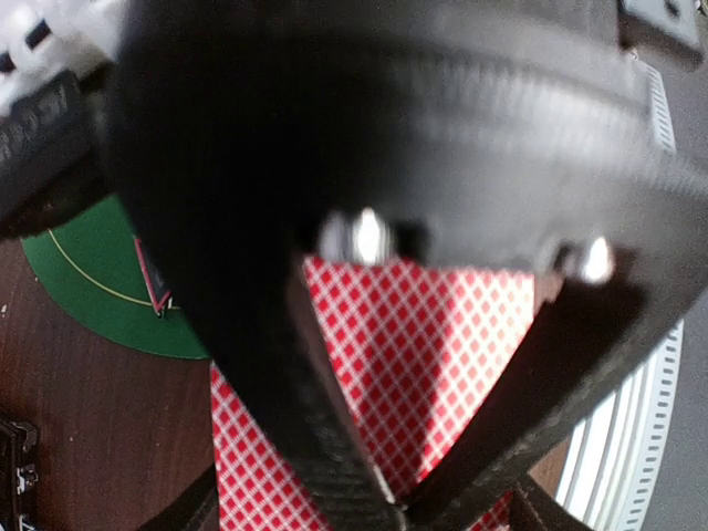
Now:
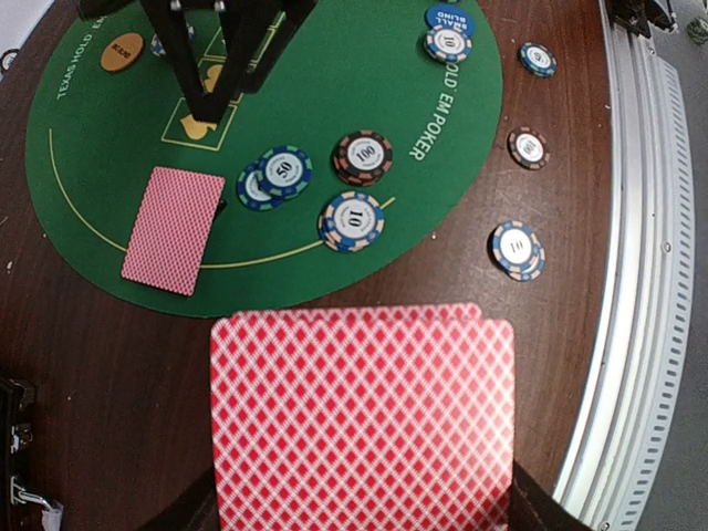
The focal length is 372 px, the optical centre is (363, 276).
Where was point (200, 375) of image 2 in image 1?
[198, 414]
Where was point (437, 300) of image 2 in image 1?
hidden
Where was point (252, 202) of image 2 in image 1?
hidden
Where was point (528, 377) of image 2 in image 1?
hidden
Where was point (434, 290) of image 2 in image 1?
hidden
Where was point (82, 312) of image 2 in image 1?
[78, 355]
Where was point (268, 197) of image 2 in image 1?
hidden
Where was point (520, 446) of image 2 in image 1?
hidden
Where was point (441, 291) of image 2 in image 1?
hidden
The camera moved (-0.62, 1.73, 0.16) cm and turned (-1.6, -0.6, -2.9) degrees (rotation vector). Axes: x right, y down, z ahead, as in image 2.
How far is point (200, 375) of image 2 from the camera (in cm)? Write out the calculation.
Match in image 1: (198, 414)
Lens distortion: too large to triangulate
Depth ~ 24.5 cm
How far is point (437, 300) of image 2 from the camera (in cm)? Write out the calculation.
Match in image 1: hidden, so can't triangulate
Depth ~ 26.4 cm
